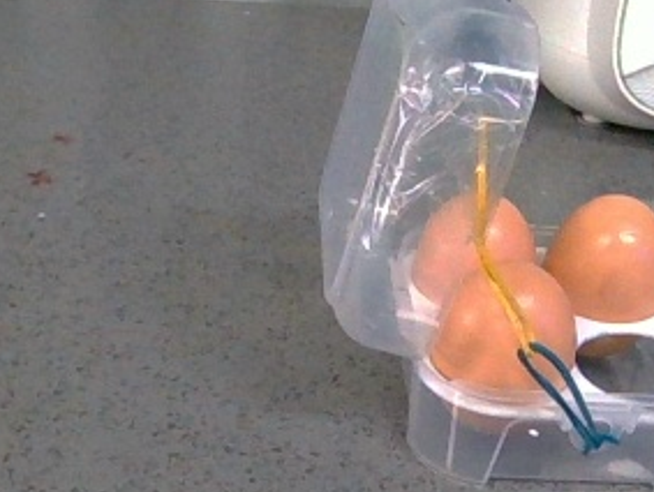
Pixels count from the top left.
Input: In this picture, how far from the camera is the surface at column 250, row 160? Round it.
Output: ~48 cm
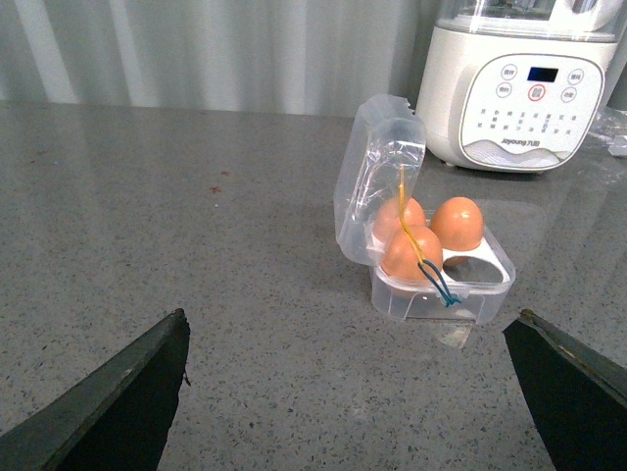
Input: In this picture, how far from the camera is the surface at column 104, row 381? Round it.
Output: ~7 cm
